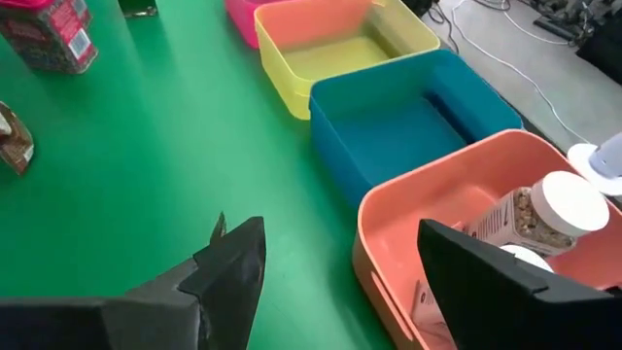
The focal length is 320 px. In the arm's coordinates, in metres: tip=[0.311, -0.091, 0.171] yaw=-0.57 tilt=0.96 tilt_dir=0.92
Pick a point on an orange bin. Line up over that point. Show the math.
Orange bin: pixel (457, 190)
Spot straight below the gripper: (304, 320)
Error right in the image ≈ 0.154 m
Error up in the image ≈ 0.127 m
Image right, in the arm's axes = (cos(yaw), sin(yaw)) = (cos(-0.57), sin(-0.57)) = (0.842, -0.540)
Image up, in the arm's axes = (-sin(yaw), cos(yaw)) = (0.540, 0.842)
Move = error right × image right + error up × image up = 0.154 × (0.842, -0.540) + 0.127 × (0.540, 0.842) = (0.198, 0.024) m
New position = tip + move = (0.311, -0.091) + (0.198, 0.024) = (0.509, -0.067) m
Length of the move = √(0.198² + 0.024²) = 0.199 m
Lined up to begin with (within 0.02 m)? 0.199 ≥ 0.02, so no
